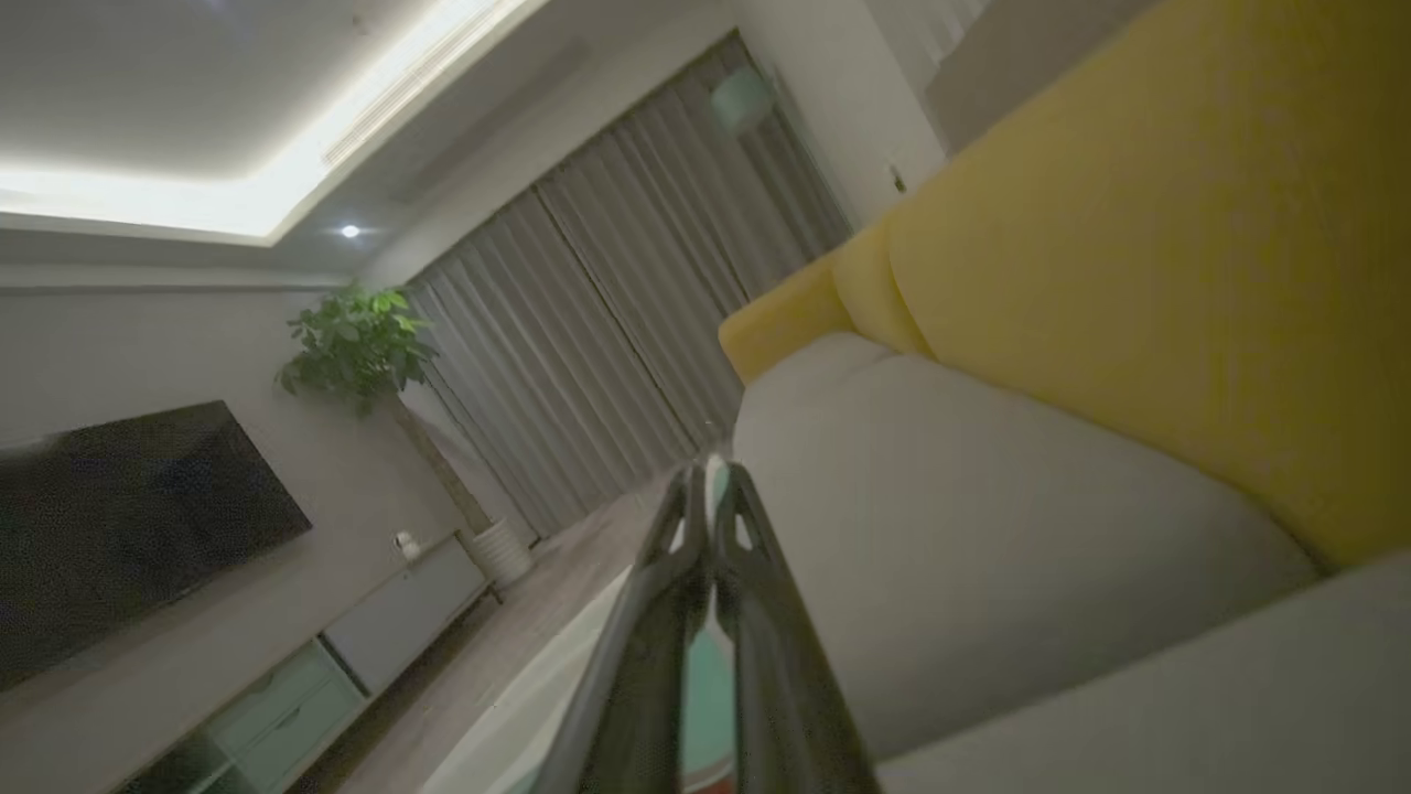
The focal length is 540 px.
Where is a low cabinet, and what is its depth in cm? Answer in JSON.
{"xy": [396, 617], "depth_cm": 233.4}
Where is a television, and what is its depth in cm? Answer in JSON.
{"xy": [133, 518], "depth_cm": 183.9}
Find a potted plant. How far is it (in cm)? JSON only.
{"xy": [354, 341], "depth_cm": 286.9}
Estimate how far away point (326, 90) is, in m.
2.430
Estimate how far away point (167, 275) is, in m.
2.440
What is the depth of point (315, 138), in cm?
264.1
